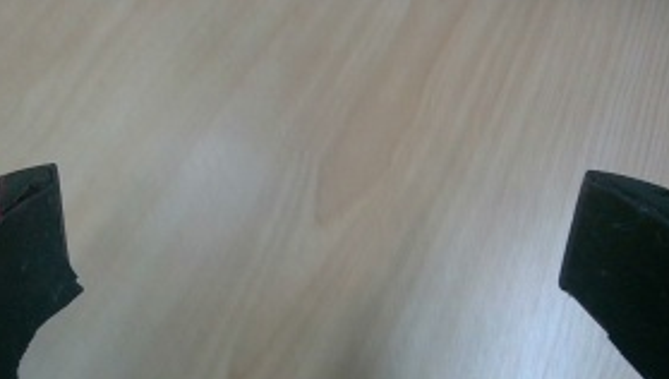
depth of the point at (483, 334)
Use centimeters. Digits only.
16.7
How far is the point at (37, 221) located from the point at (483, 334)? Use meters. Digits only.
0.135
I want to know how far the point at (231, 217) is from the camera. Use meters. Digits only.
0.179
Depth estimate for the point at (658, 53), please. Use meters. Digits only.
0.228
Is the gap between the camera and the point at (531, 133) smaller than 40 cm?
yes
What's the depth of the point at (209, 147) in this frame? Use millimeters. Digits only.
192
